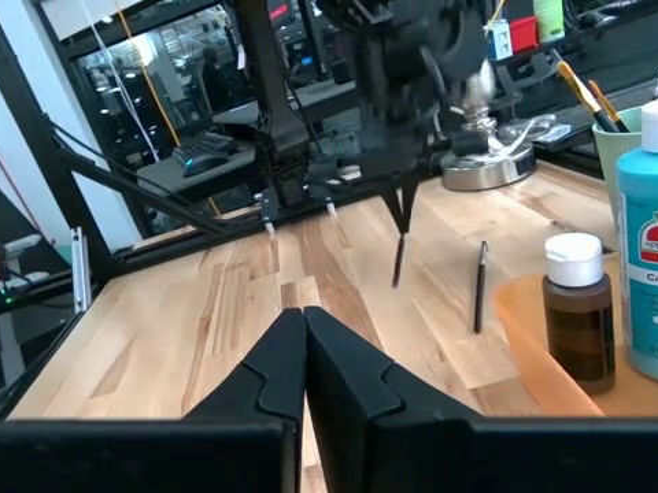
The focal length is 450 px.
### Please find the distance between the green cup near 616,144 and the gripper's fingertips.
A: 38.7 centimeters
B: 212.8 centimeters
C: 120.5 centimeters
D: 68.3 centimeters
A

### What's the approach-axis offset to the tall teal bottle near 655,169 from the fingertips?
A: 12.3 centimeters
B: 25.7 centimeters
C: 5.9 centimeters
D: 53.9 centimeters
A

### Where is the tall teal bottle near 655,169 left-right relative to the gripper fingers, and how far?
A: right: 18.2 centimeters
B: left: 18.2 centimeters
A

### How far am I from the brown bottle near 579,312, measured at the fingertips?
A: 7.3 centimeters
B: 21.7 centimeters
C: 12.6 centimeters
B

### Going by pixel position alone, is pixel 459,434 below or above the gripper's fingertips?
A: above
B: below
B

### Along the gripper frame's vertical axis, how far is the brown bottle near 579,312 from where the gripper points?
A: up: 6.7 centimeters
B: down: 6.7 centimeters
B

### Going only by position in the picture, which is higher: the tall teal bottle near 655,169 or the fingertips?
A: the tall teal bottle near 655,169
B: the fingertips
A

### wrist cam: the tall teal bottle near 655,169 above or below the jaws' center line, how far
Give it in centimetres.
Up: 1.5 centimeters

